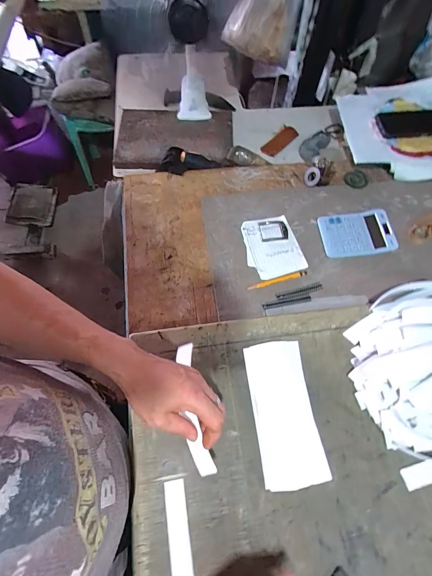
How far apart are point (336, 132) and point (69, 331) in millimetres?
815

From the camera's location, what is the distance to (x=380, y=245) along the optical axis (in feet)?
1.953

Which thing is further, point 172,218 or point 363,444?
point 172,218

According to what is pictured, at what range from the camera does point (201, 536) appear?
0.391m

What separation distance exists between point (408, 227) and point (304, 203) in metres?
0.218

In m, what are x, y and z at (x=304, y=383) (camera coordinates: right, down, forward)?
(0.139, 0.149, 0.482)

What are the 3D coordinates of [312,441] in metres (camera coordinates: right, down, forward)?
(0.140, 0.222, 0.446)

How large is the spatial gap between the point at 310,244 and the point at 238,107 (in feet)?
1.533

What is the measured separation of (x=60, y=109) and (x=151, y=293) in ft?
3.993

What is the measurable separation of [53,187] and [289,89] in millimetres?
1268

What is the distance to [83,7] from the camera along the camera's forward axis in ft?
4.293

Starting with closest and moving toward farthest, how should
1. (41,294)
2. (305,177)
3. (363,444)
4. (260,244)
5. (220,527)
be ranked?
(41,294) → (220,527) → (363,444) → (260,244) → (305,177)

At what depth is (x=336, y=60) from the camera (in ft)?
2.744

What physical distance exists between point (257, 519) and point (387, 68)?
1.186 meters

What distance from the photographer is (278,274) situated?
0.581 meters

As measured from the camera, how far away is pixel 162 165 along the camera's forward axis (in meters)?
0.698

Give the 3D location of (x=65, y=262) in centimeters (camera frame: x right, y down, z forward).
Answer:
(-71.3, -12.2, 145.9)

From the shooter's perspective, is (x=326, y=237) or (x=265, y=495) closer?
(x=265, y=495)

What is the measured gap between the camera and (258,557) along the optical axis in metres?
0.388

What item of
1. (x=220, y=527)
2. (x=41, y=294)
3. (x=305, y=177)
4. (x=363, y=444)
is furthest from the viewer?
(x=305, y=177)

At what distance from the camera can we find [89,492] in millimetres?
269

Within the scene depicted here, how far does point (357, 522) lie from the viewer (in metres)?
0.405

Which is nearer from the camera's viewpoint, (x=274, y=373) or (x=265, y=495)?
(x=265, y=495)
